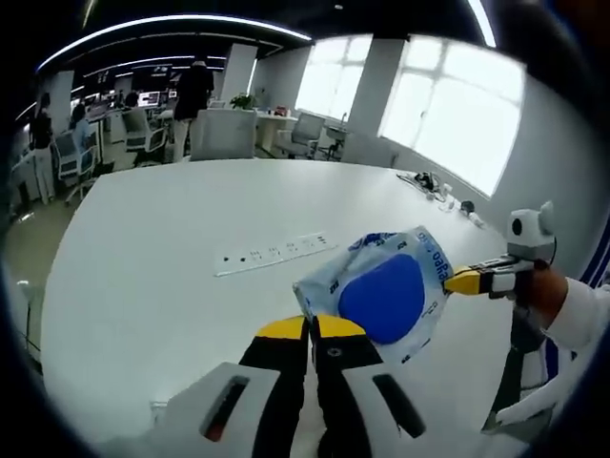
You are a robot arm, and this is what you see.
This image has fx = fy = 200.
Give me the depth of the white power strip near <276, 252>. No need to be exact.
Around 0.4 m.
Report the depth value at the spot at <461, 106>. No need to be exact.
About 1.5 m.
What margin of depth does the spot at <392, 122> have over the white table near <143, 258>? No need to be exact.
It's 2.0 m farther away.
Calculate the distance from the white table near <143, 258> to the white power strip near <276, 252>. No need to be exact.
My estimate is 0.3 m.
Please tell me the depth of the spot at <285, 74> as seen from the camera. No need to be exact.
The depth is 4.0 m.
